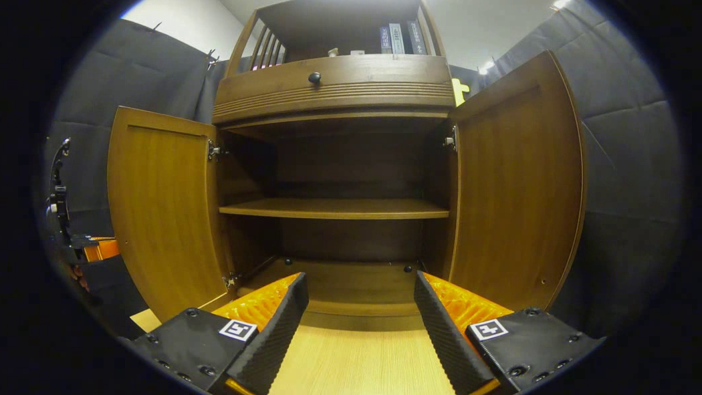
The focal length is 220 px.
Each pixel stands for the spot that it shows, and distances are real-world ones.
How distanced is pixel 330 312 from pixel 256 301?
1.526 feet

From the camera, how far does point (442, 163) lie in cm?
45.3

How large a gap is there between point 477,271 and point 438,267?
20.9 cm

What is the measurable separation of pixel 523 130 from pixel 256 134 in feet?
2.04

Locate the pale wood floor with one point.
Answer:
[360,368]

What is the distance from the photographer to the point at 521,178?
19.4 centimetres

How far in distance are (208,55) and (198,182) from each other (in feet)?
3.94

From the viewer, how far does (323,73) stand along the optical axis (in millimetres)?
390

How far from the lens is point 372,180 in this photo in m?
0.72

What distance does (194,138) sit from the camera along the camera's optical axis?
364 mm

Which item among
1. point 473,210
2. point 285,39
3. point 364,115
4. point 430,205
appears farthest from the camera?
point 285,39

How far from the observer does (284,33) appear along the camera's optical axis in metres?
0.60

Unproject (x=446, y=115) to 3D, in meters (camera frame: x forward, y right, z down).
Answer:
(0.368, 0.190, -0.183)

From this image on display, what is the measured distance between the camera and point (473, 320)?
0.242 ft

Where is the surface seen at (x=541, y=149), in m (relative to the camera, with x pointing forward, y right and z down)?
(0.153, 0.199, -0.054)

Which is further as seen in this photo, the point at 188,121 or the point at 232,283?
the point at 232,283

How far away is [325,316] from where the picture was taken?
55.3 cm
